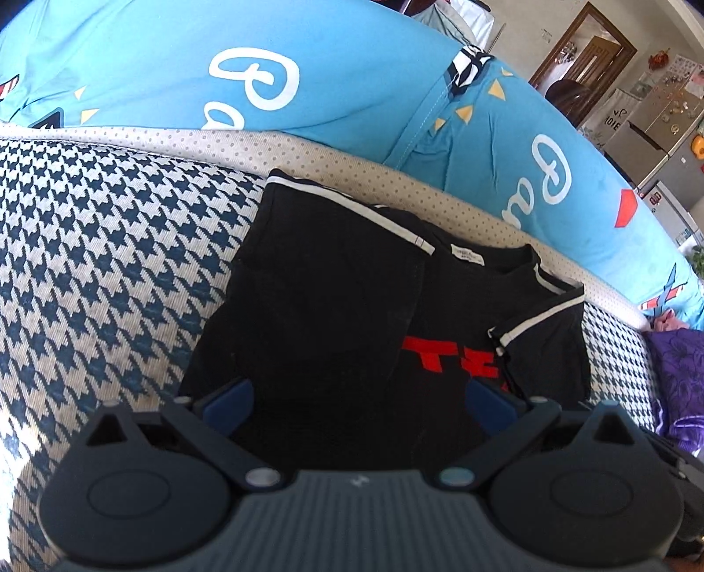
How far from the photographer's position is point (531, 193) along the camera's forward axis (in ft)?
1.042

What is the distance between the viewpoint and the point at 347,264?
23.1 centimetres

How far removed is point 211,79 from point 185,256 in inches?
6.16

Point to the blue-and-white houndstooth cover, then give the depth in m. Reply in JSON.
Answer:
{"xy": [110, 246], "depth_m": 0.172}

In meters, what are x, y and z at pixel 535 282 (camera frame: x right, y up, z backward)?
(0.191, 0.023, -0.319)

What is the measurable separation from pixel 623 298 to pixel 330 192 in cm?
51.1

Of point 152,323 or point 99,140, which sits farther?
point 99,140

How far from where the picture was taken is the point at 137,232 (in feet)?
0.609

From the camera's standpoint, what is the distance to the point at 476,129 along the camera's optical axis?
0.269 m

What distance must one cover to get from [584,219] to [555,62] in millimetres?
3962

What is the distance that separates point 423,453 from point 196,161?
294 mm

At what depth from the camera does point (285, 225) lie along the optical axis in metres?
0.224

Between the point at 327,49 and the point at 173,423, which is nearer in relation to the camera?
the point at 173,423

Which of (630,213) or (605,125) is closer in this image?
(630,213)

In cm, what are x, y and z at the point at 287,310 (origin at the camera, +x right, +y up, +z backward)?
(-4.3, -0.4, -19.5)

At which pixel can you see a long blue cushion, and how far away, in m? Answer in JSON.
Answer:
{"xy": [352, 88], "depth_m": 0.236}

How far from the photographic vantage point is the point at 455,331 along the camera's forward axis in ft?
0.795

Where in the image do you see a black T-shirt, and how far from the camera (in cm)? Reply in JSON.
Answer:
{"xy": [330, 286], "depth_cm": 21.7}

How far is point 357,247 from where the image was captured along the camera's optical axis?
0.237 metres

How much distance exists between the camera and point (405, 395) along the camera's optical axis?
20.2 cm
